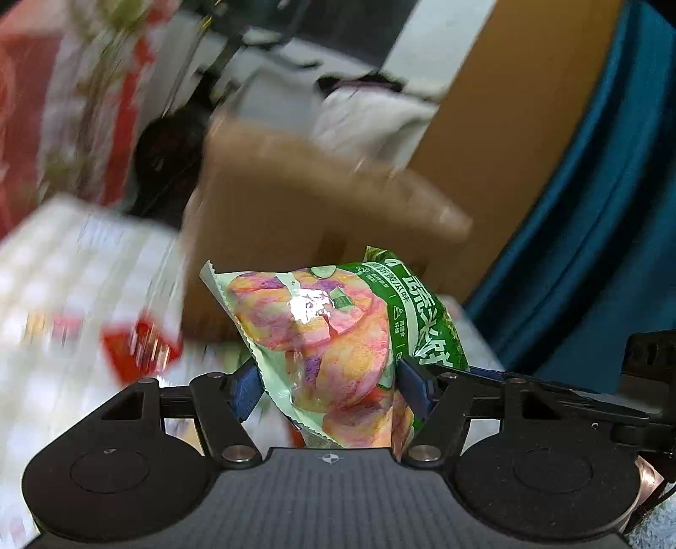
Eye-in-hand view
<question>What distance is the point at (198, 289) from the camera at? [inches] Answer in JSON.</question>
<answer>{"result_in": 11.5}</answer>
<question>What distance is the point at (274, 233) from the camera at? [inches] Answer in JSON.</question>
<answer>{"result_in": 11.2}</answer>
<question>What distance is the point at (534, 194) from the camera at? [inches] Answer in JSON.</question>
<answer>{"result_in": 27.0}</answer>
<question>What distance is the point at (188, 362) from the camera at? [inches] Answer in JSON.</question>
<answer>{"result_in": 11.2}</answer>
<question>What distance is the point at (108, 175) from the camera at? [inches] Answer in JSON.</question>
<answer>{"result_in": 33.4}</answer>
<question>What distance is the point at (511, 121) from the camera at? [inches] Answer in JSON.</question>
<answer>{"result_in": 24.3}</answer>
